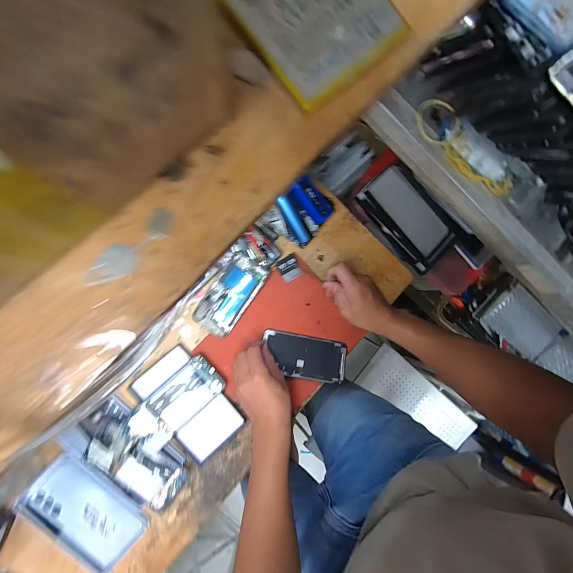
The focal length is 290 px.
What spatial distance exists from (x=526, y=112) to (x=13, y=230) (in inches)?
15.90

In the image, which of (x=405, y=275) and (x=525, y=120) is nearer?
(x=525, y=120)

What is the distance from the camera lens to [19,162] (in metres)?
0.065

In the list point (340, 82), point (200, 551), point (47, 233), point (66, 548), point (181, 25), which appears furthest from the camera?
point (200, 551)

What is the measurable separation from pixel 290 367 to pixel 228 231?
40.9cm

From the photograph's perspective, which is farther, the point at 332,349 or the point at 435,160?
the point at 332,349

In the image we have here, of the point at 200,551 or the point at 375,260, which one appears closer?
the point at 375,260

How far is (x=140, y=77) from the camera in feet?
0.242

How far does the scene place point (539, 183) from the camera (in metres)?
0.340

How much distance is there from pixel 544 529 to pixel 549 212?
318 millimetres

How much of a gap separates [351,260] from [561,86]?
1.109 feet

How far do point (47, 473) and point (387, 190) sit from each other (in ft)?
2.403

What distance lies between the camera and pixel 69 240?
0.111m

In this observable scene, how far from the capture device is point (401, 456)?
48.8 centimetres

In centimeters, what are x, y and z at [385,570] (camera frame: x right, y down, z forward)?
(10.1, 28.9, 29.8)

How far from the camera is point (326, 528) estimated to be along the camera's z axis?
0.479 metres

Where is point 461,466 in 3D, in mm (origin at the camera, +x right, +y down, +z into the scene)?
(264, 271, 441)

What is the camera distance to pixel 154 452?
0.458 metres

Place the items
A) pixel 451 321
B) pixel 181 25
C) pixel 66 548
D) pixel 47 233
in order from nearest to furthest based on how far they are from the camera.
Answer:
pixel 181 25
pixel 47 233
pixel 66 548
pixel 451 321

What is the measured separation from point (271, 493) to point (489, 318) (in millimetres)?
590

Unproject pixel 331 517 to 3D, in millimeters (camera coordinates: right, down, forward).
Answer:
(74, 381, 482)

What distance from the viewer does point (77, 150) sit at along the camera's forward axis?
0.257 feet

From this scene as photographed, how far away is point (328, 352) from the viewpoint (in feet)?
1.712
